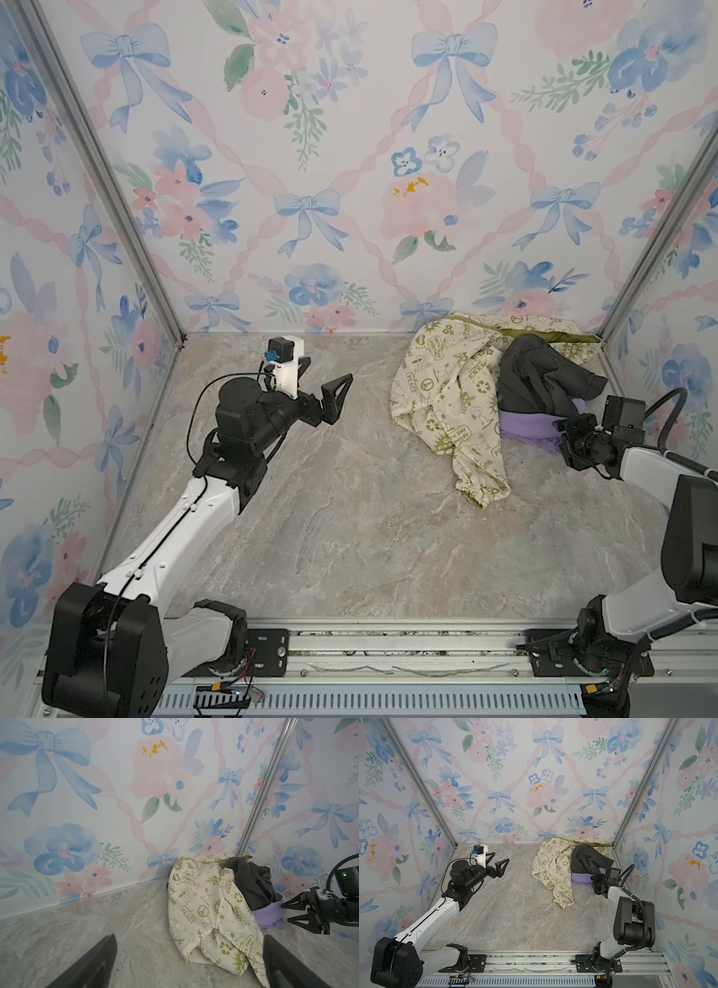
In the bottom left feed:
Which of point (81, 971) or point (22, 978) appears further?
point (22, 978)

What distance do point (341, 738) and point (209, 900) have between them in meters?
0.70

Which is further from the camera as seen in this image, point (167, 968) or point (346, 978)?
point (346, 978)

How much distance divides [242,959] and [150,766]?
20.88 inches

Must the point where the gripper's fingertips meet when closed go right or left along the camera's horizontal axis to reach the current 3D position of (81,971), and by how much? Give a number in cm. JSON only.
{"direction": "left", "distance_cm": 4.7}

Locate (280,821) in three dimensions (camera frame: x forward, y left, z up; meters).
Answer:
(0.701, -0.490, 0.144)

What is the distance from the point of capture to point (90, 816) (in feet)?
1.33

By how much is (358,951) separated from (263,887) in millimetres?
383

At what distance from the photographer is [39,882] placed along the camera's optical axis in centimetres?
41.1

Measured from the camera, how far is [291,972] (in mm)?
63

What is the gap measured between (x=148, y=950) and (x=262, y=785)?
811 millimetres

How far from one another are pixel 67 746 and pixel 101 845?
0.22 m

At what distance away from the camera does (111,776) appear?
394mm

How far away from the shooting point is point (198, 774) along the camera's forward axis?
1.719 feet

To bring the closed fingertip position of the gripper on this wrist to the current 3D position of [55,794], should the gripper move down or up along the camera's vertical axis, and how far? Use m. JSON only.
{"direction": "up", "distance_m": 0.173}

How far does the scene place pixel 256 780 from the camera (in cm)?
69.6

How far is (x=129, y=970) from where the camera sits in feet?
1.09

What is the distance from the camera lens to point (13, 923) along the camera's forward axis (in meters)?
0.38

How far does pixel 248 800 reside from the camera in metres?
0.73

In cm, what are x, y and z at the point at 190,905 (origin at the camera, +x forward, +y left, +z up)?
(42.0, -3.4, -13.9)

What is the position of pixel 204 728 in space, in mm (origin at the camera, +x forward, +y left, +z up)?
(465, -80, 355)

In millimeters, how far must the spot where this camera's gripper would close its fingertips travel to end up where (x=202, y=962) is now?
338

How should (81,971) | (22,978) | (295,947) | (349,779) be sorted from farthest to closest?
1. (349,779)
2. (295,947)
3. (22,978)
4. (81,971)

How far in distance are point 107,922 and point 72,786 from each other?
0.33m

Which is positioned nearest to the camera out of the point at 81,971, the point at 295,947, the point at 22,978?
the point at 81,971

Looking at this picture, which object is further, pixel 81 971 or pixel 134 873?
pixel 134 873

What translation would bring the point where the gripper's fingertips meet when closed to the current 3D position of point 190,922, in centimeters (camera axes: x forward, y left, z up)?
(30.7, -2.6, -12.2)
